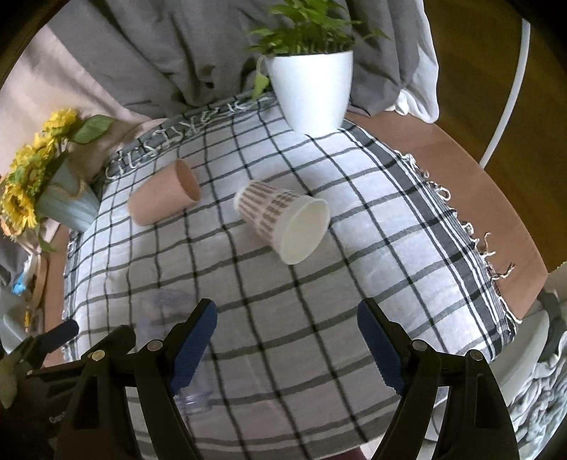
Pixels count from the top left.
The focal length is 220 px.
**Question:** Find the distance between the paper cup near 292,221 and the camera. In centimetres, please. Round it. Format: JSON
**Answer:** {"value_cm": 19}

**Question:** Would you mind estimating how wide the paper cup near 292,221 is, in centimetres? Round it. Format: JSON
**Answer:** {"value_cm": 6}

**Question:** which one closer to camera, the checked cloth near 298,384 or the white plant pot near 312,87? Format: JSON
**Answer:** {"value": "checked cloth"}

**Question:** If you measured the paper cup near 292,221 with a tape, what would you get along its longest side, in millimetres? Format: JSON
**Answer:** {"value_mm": 99}

